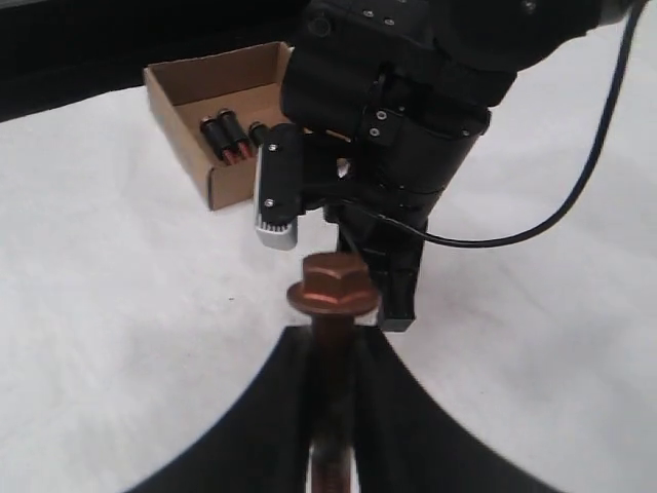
The actual distance between the copper bolt at column 331, row 291 and the box at column 206, row 92 is close to 0.482 metres.
Measured in 3D, the distance from the point at column 591, row 102 to the point at column 364, row 162 is 0.516 metres.
Measured from the camera, the point at column 601, row 457 sits behind the copper bolt at column 331, row 291 by 0.257 metres.
The camera is separated from the box at column 206, row 92 by 0.542 metres.
Looking at the point at column 213, row 150 and the point at column 335, row 274, the camera sits closer to the point at column 335, row 274.
The point at column 592, row 178 appears at a camera distance of 0.553 metres.
The Euclidean distance from the point at column 213, row 150 to the point at column 335, row 274 measures 0.429 metres.
